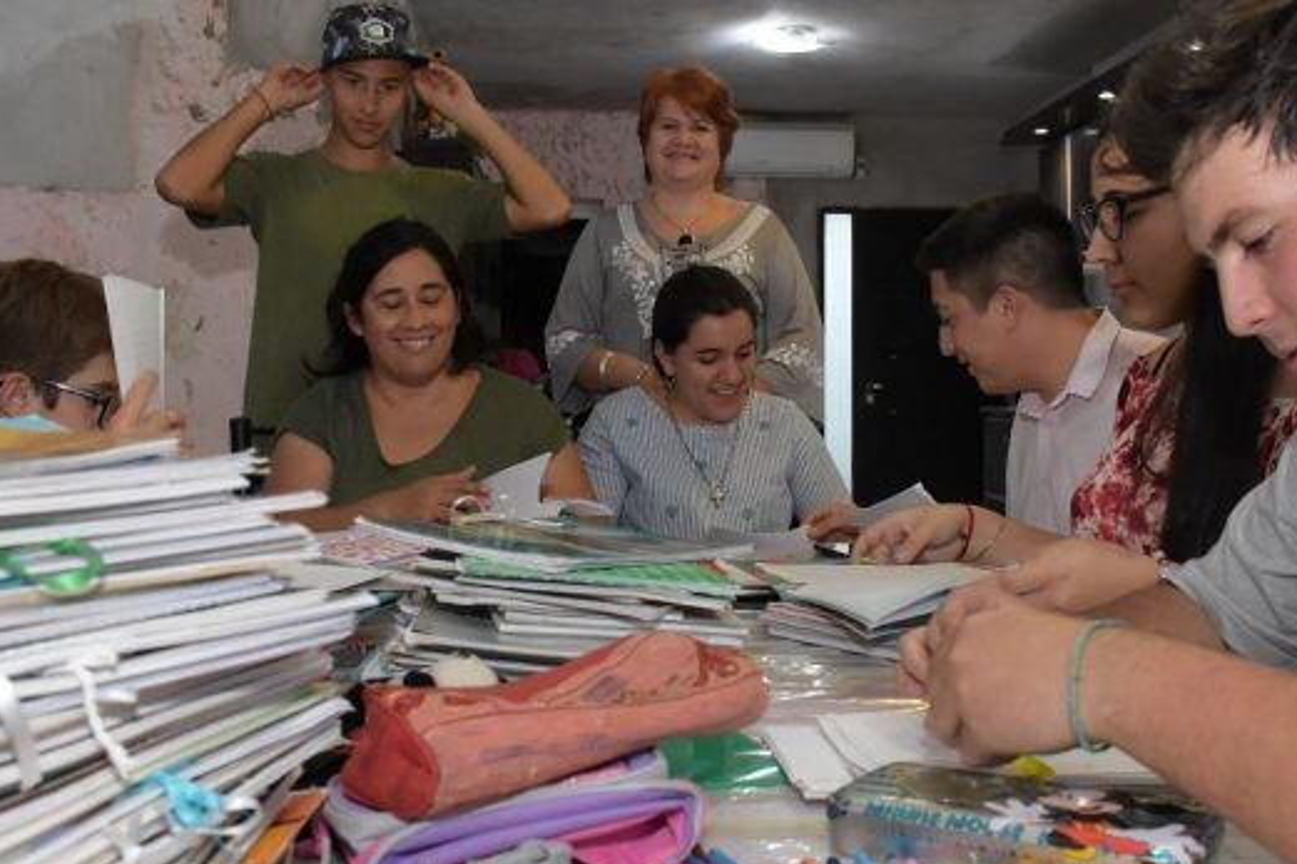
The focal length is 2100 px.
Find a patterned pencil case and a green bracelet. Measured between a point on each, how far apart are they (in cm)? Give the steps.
Patterned pencil case: pixel (546, 723), depth ≈ 113.1 cm
Green bracelet: pixel (1079, 683), depth ≈ 114.8 cm
Offset in the image plane ≈ 29.1 cm
Depth offset = 114.8 - 113.1 = 1.7 cm
Distance = √(offset in the image plane² + depth offset²) = √(29.1² + 1.7²) = 29.1 cm
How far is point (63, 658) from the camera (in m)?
0.871
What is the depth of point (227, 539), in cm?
97.7
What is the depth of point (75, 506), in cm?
91.1
